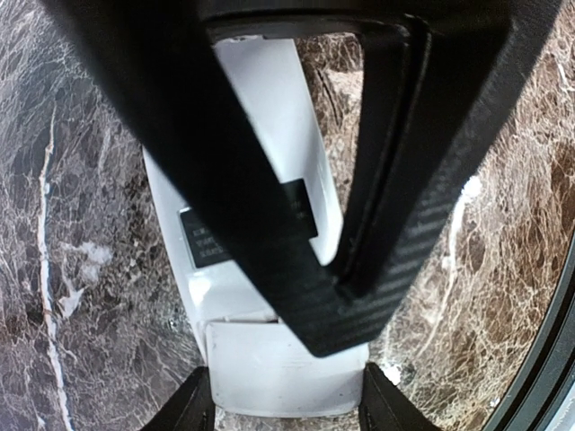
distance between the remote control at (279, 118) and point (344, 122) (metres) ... 0.024
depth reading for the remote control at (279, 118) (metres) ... 0.095
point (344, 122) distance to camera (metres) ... 0.102
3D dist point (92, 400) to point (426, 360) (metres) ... 0.152
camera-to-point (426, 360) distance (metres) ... 0.104
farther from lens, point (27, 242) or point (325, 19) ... point (27, 242)
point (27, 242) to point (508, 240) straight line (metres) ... 0.210
